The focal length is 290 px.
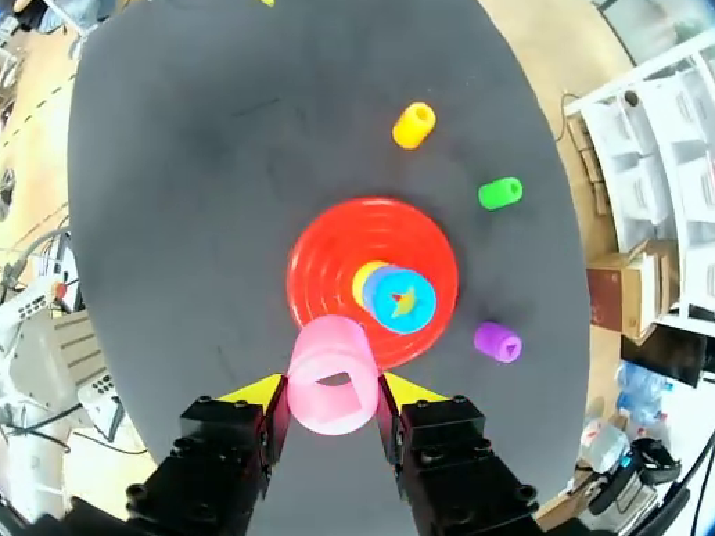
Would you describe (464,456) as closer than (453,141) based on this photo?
Yes

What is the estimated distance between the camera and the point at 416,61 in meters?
0.287

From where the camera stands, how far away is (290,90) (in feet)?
0.904

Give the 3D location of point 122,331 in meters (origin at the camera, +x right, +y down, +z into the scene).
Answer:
(-0.291, 0.079, 0.272)

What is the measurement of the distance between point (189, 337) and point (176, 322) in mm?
23

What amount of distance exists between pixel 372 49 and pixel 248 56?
149mm

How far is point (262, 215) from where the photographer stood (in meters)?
0.282

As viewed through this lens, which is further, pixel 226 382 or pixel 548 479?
pixel 548 479

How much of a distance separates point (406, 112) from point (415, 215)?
10.0cm

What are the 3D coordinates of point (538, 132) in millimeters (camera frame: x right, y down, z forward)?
(244, -181, 306)

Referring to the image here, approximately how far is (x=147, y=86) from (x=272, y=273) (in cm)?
31.0

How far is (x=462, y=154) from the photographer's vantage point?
29.9 centimetres

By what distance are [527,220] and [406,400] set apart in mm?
307

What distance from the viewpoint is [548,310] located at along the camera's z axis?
32.1 cm

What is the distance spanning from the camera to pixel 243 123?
0.895 feet

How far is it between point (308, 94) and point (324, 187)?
11.1 centimetres

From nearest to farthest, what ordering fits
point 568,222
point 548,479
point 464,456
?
point 464,456, point 568,222, point 548,479

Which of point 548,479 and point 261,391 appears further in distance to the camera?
point 548,479

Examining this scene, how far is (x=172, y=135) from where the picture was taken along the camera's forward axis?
26.4 centimetres

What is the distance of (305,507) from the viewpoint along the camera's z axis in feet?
1.006

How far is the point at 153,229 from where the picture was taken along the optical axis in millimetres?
270

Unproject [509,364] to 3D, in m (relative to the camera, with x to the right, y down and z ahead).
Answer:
(0.192, 0.121, 0.319)

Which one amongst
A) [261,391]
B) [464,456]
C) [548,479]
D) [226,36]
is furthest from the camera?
[548,479]
